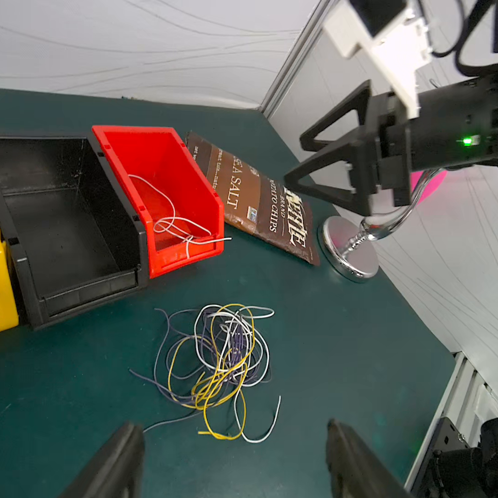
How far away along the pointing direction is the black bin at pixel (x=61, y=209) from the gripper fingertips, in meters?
about 0.303 meters
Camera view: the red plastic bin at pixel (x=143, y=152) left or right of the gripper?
left
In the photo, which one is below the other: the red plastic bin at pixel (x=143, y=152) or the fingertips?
the fingertips
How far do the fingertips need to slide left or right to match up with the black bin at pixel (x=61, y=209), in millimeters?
211 millimeters to the left
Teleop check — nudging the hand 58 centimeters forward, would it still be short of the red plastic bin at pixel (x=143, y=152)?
no
